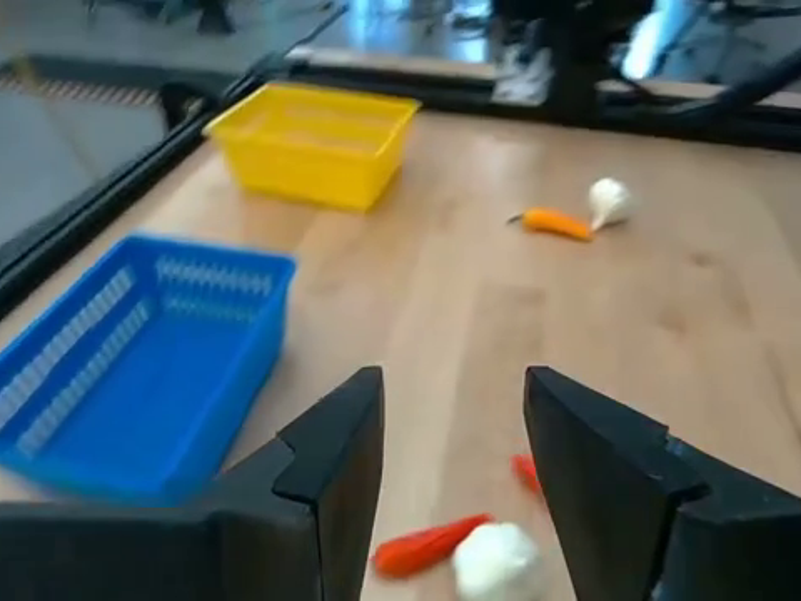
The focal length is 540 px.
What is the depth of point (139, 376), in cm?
31.6
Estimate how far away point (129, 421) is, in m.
0.29
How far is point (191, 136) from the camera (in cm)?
53.0
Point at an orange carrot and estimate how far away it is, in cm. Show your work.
Position in the image: (541, 219)
Opposite edges: (521, 215), (589, 229)
Size in pixels = sqrt((589 - 521)^2 + (229 - 215)^2) = 69 px
Physical size: about 5.5 cm
Depth = focal length * physical size / size in pixels = 540 * 5.5 / 69 = 43.0 cm
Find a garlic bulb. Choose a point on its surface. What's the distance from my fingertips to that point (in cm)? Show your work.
Where the fingertips would meet: pixel (456, 400), depth: about 11.0 cm
Garlic bulb: pixel (496, 556), depth: about 21.8 cm
Ahead = object depth - fingertip depth = 21.8 - 11.0 = 10.8 cm
Right of the fingertips: about 2.6 cm
Down from the fingertips: about 8.2 cm
Total distance = sqrt(ahead^2 + right^2 + down^2) = sqrt(10.8^2 + 2.6^2 + 8.2^2) = 13.8 cm
